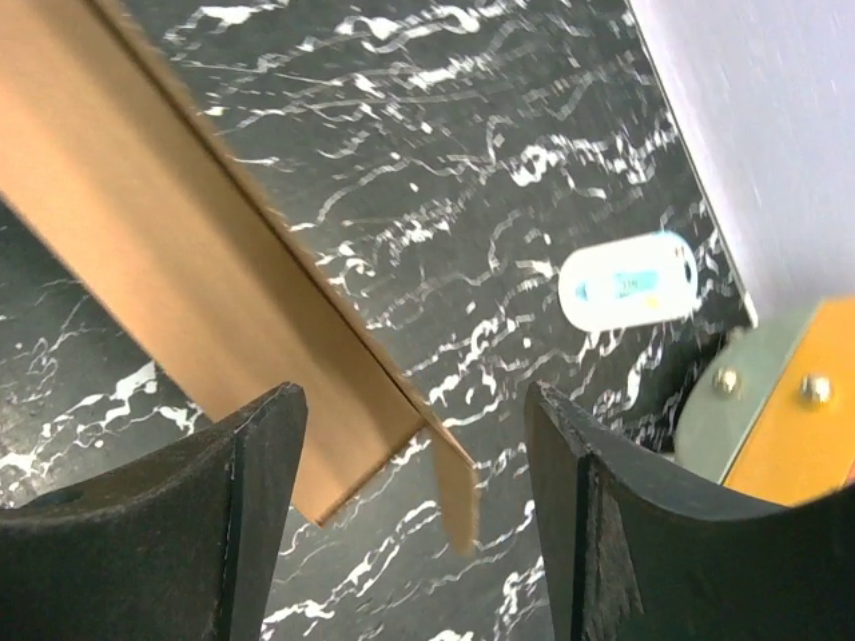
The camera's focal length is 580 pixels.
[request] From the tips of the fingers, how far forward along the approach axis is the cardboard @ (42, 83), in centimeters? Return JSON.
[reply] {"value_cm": 9.8}
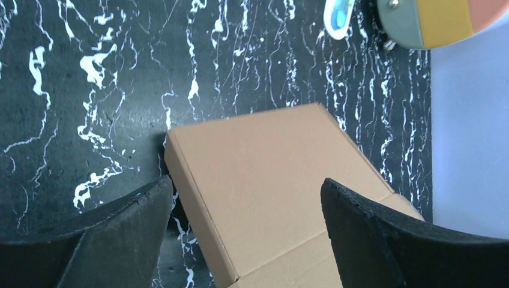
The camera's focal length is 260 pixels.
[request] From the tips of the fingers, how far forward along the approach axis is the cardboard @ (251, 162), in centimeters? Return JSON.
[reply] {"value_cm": 10.8}
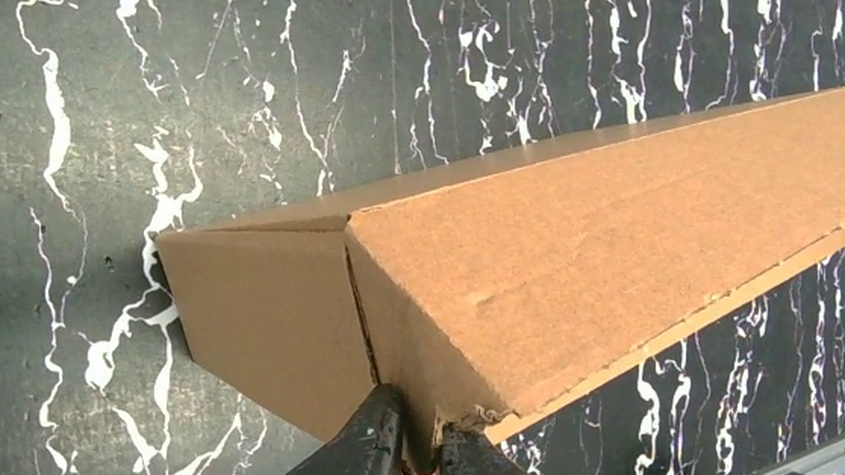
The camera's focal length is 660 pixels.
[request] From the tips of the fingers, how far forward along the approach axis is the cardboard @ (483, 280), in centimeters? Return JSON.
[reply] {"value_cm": 0.6}
